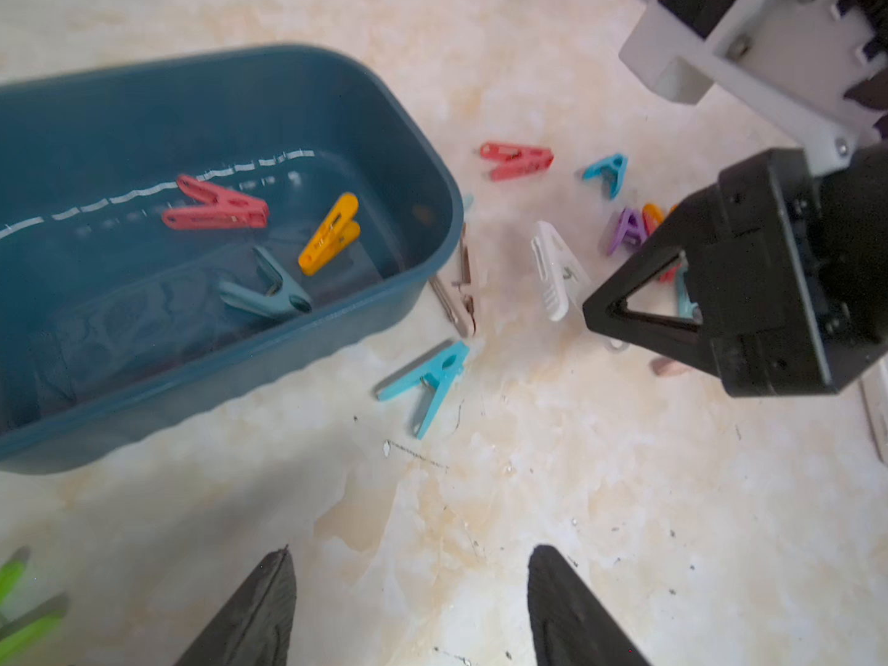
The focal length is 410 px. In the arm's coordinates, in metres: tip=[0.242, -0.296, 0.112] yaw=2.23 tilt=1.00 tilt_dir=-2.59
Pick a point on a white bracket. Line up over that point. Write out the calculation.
White bracket: at (737, 44)
Spot straight below the gripper: (366, 587)
Error right in the image ≈ 0.109 m
Error up in the image ≈ 0.149 m
Image right, in the arm's axes = (cos(yaw), sin(yaw)) = (cos(2.23), sin(2.23)) = (-0.612, 0.790)
Image up, in the arm's axes = (-sin(yaw), cos(yaw)) = (-0.790, -0.612)
Move = error right × image right + error up × image up = 0.109 × (-0.612, 0.790) + 0.149 × (-0.790, -0.612) = (-0.184, -0.005) m
Goal = tip + move = (0.242, -0.296) + (-0.184, -0.005) = (0.058, -0.301) m
Distance to move = √((-0.184)² + (-0.005)²) = 0.184 m
Lined up before the move (within 0.02 m)? 0.184 ≥ 0.02, so no
